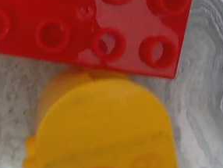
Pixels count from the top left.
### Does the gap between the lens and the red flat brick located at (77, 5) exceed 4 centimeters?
yes

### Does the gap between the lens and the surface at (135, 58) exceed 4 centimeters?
yes

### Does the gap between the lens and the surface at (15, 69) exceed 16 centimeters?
no

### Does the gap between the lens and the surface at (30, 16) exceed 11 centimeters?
no

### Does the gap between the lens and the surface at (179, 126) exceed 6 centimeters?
yes

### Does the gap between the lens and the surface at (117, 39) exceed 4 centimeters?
yes

